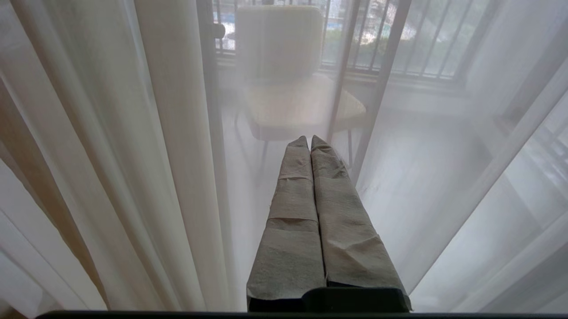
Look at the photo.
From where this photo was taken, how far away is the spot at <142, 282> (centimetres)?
63.3 centimetres.
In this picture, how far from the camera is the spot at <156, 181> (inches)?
19.6 inches.
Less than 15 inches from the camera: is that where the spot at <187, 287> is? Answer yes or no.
No.
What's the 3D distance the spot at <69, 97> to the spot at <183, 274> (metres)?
0.481 metres.
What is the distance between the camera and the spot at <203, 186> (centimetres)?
48.8 centimetres.
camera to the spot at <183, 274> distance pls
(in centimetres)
68.9 centimetres.
